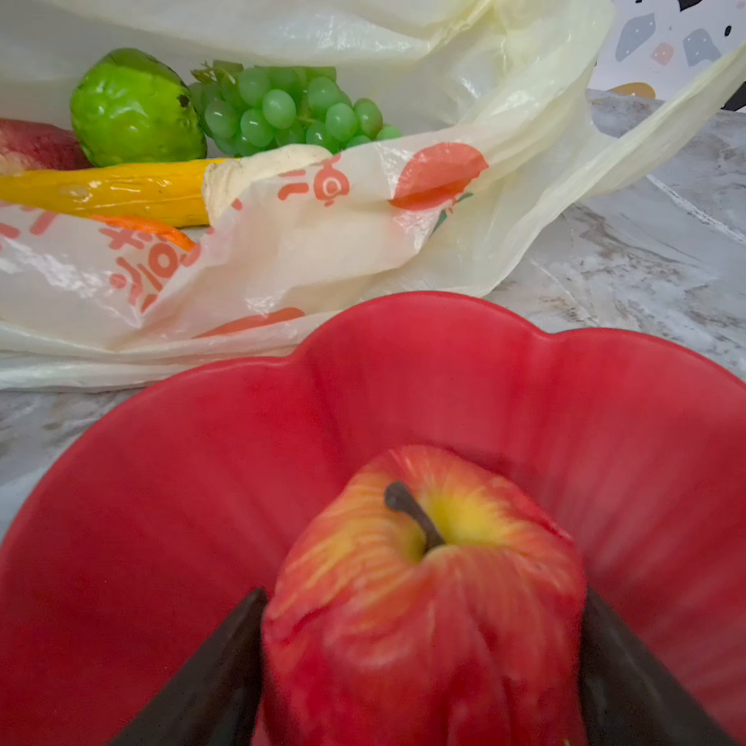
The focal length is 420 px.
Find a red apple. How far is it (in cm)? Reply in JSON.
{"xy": [424, 638], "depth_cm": 6.5}
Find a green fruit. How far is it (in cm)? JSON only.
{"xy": [133, 115], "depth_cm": 23.1}
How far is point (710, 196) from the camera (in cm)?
30.2
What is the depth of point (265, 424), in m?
0.132
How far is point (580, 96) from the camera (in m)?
0.173
